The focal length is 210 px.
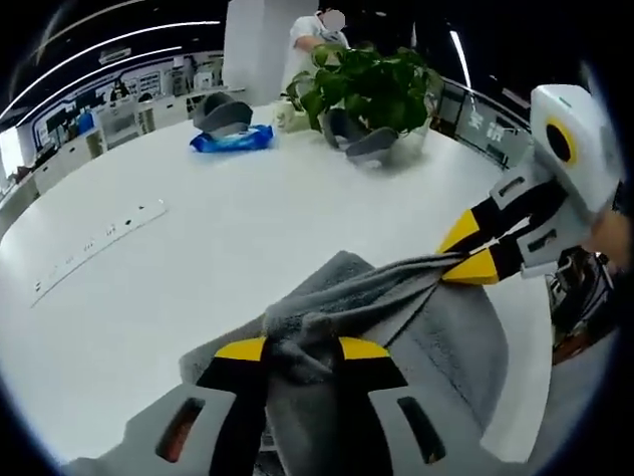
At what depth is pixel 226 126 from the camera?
342 mm

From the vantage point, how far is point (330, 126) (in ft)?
1.416

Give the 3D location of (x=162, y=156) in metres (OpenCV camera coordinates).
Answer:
(-0.347, -0.188, 0.360)

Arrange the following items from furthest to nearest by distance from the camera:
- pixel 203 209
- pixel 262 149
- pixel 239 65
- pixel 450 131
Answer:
1. pixel 450 131
2. pixel 239 65
3. pixel 262 149
4. pixel 203 209

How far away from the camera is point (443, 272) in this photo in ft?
0.476

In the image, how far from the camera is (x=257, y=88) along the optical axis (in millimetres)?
2227

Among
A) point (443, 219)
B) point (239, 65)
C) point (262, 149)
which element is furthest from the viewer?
point (239, 65)

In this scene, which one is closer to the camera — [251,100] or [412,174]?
[412,174]

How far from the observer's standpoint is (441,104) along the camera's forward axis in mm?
4981

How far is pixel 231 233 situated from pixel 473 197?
0.521 m

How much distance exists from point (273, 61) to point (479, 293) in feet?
10.237

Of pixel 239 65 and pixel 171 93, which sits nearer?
pixel 171 93

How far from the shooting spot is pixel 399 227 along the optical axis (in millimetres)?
261

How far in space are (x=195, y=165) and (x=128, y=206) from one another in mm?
147

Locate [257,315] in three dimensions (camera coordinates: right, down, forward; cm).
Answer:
(-4.6, 5.9, 15.1)

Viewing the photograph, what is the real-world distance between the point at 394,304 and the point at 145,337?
7.48 inches

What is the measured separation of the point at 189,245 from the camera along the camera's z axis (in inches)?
7.53

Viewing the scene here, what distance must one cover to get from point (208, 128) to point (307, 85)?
0.842 ft

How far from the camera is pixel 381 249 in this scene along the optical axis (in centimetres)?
22.5

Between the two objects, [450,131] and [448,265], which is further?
[450,131]

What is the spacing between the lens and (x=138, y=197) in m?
0.242

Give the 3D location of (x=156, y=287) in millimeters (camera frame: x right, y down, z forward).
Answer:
(-144, 44, 149)

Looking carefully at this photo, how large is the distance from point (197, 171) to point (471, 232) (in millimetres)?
384
